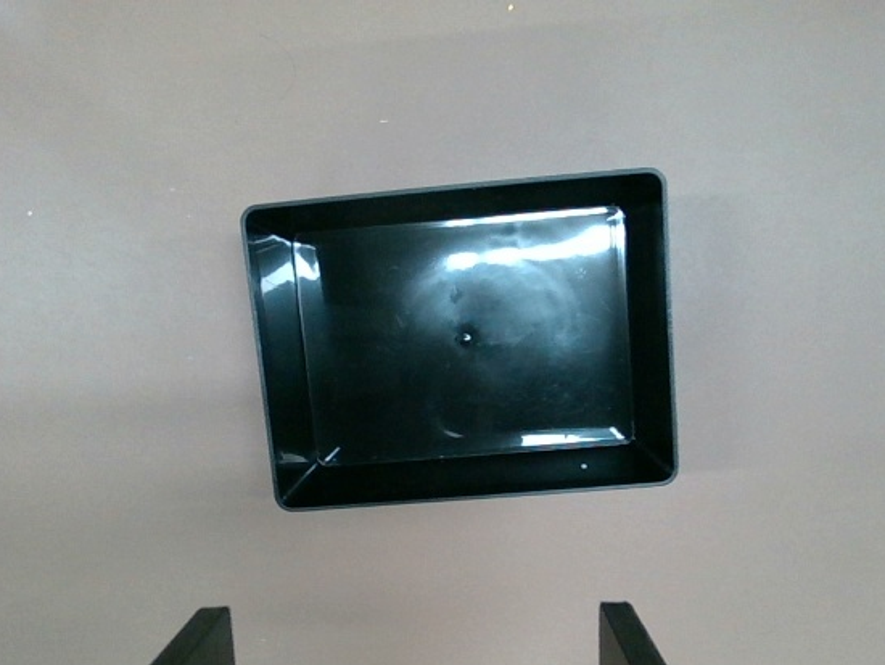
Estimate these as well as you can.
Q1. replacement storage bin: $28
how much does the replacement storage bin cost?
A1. the replacement storage bin costs $28.

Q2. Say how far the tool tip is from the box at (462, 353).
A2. 43 cm

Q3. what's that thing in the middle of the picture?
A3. it's a black rectangular plastic tray.

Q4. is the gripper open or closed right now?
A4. it's open

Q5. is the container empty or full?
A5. it's empty

